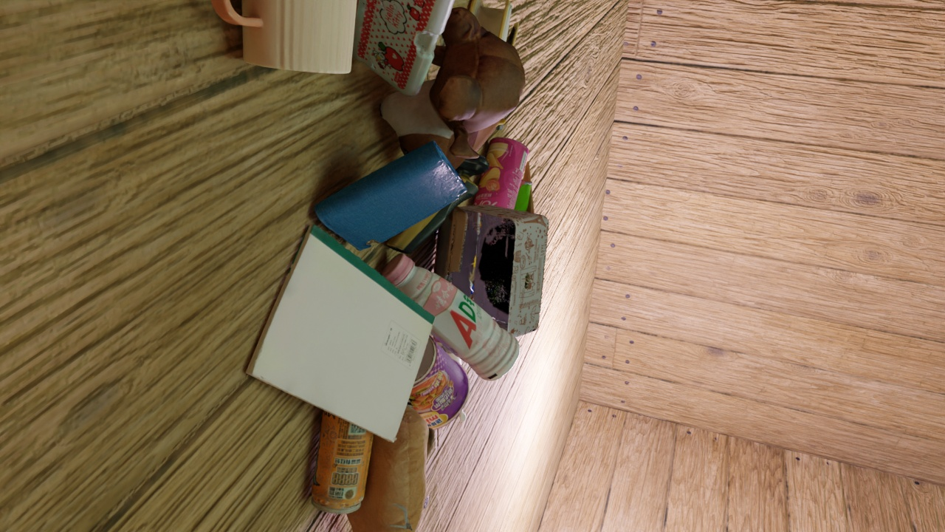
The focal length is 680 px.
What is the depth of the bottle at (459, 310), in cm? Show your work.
Edges: (389, 262), (511, 367)
Actual size across the line of sight ≈ 19.9 cm
Apparent size = sqrt((511 - 389)^2 + (367 - 262)^2) = 161 px
Depth = focal length * actual size / apparent size = 680 * 19.9 / 161 = 84.0 cm
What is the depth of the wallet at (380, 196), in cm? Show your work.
Edges: (330, 230), (450, 162)
Actual size across the line of sight ≈ 13.6 cm
Apparent size = sqrt((450 - 330)^2 + (230 - 162)^2) = 138 px
Depth = focal length * actual size / apparent size = 680 * 13.6 / 138 = 67.0 cm
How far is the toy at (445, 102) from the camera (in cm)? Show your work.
Edges: (494, 33), (404, 153)
Actual size across the line of sight ≈ 15.9 cm
Apparent size = sqrt((494 - 404)^2 + (153 - 33)^2) = 150 px
Depth = focal length * actual size / apparent size = 680 * 15.9 / 150 = 72.1 cm
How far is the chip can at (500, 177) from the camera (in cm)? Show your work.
Edges: (512, 139), (494, 206)
Actual size across the line of sight ≈ 11.5 cm
Apparent size = sqrt((512 - 494)^2 + (206 - 139)^2) = 69 px
Depth = focal length * actual size / apparent size = 680 * 11.5 / 69 = 113.3 cm
